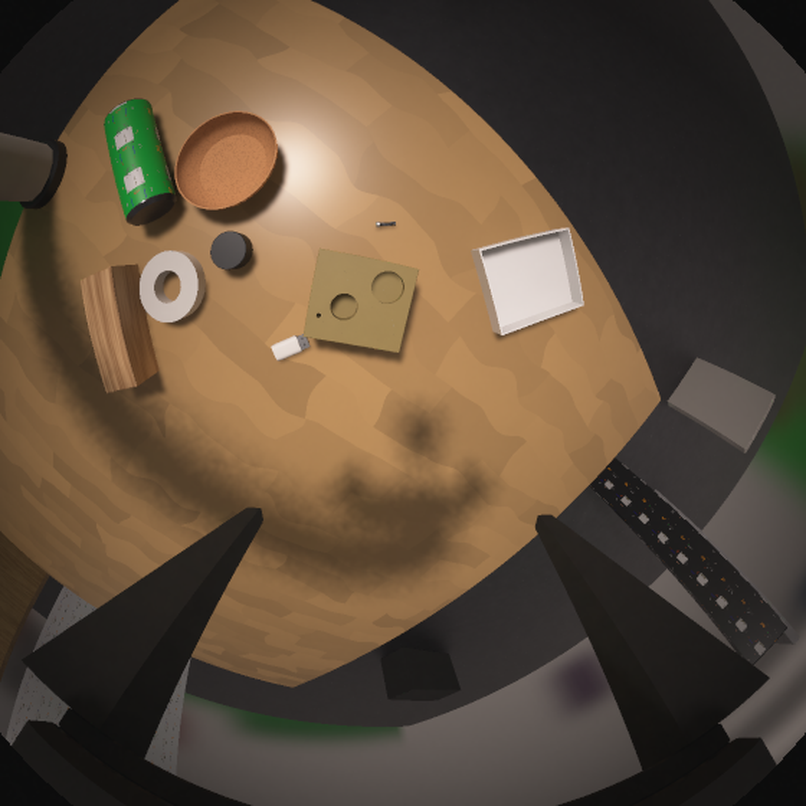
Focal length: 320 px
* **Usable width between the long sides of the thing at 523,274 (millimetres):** 87 mm
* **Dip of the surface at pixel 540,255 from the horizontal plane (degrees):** 0°
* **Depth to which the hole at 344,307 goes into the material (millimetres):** 13 mm
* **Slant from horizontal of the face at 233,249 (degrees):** 0°
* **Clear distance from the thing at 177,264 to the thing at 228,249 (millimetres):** 20 mm
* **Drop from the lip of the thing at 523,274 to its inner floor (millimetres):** 20 mm
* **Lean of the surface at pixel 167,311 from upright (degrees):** 89°
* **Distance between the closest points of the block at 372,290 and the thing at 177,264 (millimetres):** 111 mm
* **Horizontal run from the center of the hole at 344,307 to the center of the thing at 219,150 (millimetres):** 180 mm
